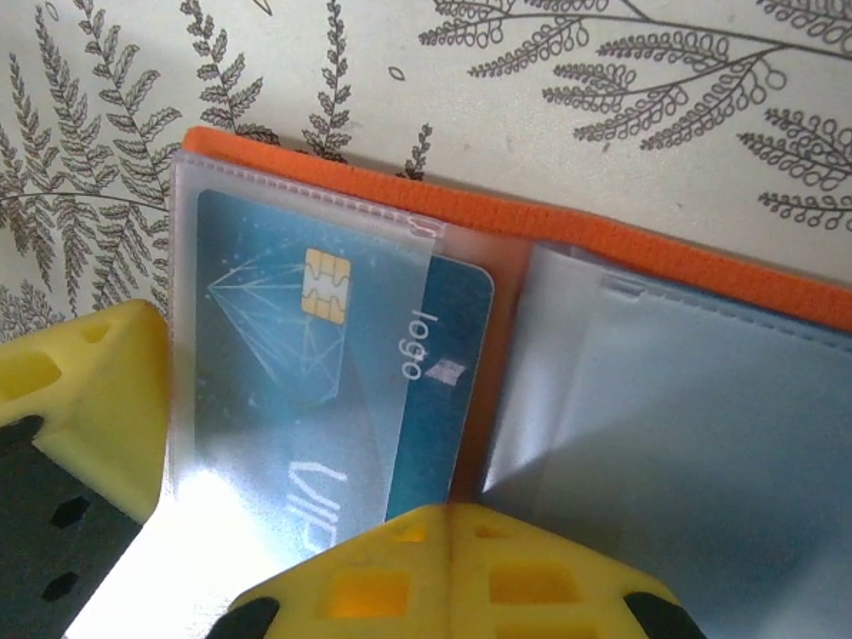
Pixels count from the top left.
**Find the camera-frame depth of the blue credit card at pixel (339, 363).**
about 9.2cm

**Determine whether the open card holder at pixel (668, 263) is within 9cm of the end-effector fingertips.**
yes

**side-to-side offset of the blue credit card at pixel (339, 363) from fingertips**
1.8cm to the left

